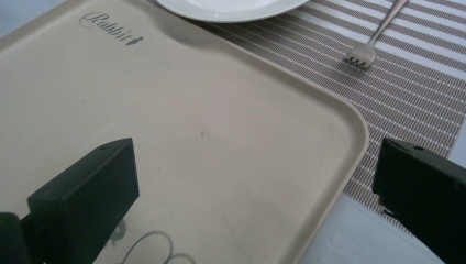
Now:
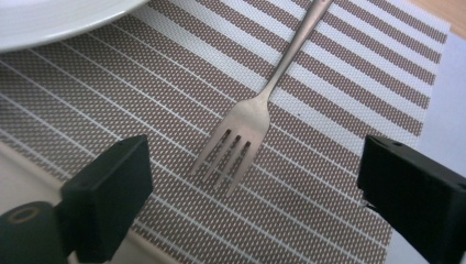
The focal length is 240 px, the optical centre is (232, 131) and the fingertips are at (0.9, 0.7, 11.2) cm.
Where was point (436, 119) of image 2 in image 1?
out of view
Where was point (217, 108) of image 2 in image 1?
[343, 50]
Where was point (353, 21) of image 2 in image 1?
[427, 4]
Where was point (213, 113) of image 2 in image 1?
[341, 53]
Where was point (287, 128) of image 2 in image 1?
[387, 58]
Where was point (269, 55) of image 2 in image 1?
[371, 26]
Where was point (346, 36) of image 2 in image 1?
[423, 13]
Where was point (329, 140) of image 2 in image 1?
[416, 64]
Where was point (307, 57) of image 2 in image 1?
[396, 26]
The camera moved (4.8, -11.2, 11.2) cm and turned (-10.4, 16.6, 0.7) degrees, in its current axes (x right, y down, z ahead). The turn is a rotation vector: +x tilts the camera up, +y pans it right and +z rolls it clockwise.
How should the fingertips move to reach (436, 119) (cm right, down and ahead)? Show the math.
In image 1: out of view, so can't triangulate
Estimated depth ≈ 15.4 cm
Right of the camera ≈ 13.3 cm
Down from the camera ≈ -0.8 cm
Offset = (right, down, depth) - fingertips = (13.3, -0.8, 15.4) - (0.9, 0.7, 11.2) = (12.4, -1.5, 4.2) cm
Between the fingers? no
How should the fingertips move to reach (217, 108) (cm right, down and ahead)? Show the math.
In image 1: (343, 50)
Lens distortion: small
Without the rotation = (343, 50) rotated by (10.4, -16.6, -0.7) degrees = (271, 6)
Shift in y = 6 - 108 = -102 px
Pixels from centre = 6 - 131 = -125 px
Depth = (focal length × move down - pixels from centre × move ahead) / shift = (240 × (-11.2) - (-125) × 11.2) / (-102) = (-2688 - (-1400)) / (-102) = -1288 / (-102) = 12.6 cm
Right of the camera = (x - centre x) × depth / focal length = (217 - 232) × 12.6 / 240 = -0.8 cm
Down from the camera = (y - centre y) × depth / focal length = (108 - 131) × 12.6 / 240 = -1.2 cm
Offset = (right, down, depth) - fingertips = (-0.8, -1.2, 12.6) - (0.9, 0.7, 11.2) = (-1.7, -1.9, 1.4) cm
Between the fingers? no
